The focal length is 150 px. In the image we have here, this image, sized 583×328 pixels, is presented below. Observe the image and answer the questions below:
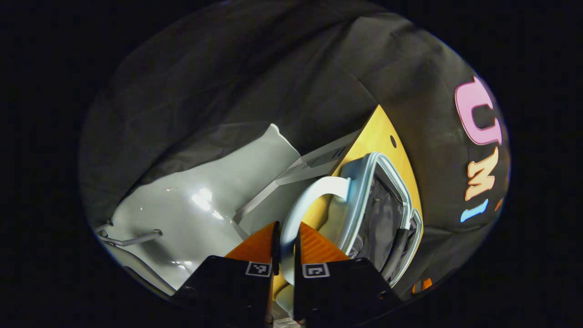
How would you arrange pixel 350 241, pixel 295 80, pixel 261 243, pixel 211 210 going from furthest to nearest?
pixel 211 210
pixel 295 80
pixel 350 241
pixel 261 243

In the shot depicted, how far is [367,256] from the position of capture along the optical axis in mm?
166

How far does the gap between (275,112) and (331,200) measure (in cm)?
74.2

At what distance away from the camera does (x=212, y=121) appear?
1.667 ft

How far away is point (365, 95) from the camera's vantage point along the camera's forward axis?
50.5cm

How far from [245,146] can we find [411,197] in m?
1.035

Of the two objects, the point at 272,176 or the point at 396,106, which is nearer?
the point at 396,106

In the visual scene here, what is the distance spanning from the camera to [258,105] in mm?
603

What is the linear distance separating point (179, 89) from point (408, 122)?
2.610 feet

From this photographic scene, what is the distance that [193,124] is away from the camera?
0.423 m

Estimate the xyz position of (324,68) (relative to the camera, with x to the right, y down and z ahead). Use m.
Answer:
(0.141, -0.475, 0.473)

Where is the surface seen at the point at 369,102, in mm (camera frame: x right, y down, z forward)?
(346, -323, 518)

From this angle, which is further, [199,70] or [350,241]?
[199,70]

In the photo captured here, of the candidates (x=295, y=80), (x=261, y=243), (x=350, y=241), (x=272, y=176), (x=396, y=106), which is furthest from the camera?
(x=272, y=176)

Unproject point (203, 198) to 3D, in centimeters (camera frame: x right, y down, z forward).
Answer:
(-51.3, 21.4, 72.8)

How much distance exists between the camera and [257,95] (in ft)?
1.724

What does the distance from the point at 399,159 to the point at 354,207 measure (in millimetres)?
471

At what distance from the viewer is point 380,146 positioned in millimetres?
358

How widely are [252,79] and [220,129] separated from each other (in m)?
0.317

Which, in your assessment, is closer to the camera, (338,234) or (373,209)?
(338,234)

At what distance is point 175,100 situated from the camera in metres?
0.251

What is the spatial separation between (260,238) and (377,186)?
0.211 meters

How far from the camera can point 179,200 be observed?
2.092 feet
